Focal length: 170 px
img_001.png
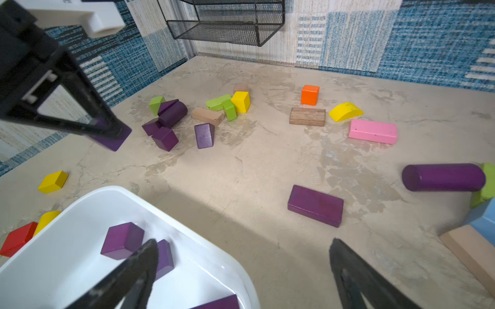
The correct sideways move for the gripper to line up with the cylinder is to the right.
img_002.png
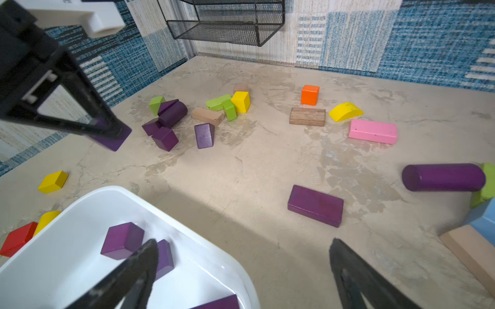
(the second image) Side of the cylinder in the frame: right.
